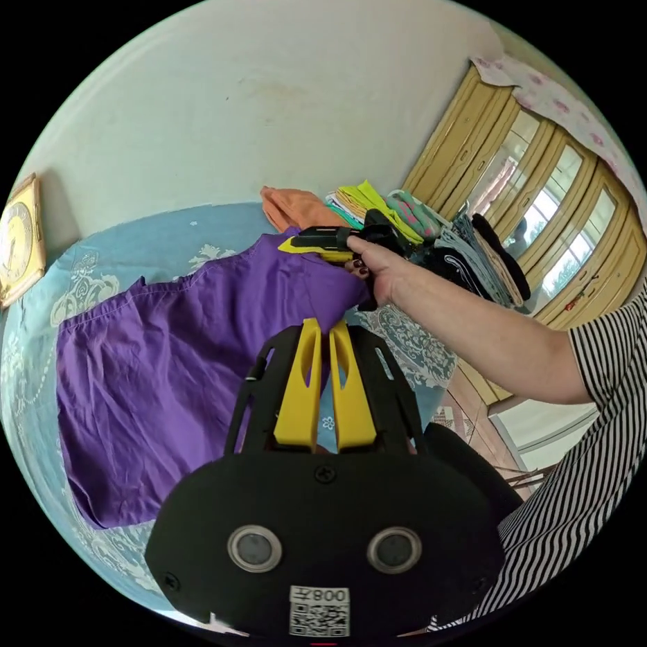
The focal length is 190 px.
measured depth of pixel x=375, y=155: 958 mm
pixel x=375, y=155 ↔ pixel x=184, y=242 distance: 1233 mm
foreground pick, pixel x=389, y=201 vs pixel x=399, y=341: pixel x=399, y=341
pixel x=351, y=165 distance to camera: 941 mm
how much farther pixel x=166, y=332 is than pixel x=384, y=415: 228 mm
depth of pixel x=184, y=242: 490 mm
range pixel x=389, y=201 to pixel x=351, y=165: 328 mm
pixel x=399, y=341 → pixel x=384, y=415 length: 504 mm
